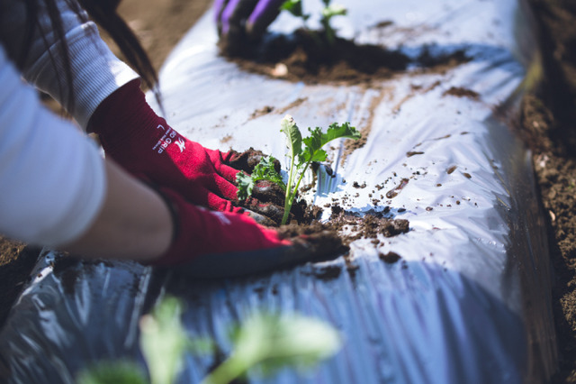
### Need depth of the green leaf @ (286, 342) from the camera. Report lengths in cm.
30.3 centimetres.

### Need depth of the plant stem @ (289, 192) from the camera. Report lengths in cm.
54.9 centimetres.

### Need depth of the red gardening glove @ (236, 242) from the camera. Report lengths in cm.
45.7 centimetres.

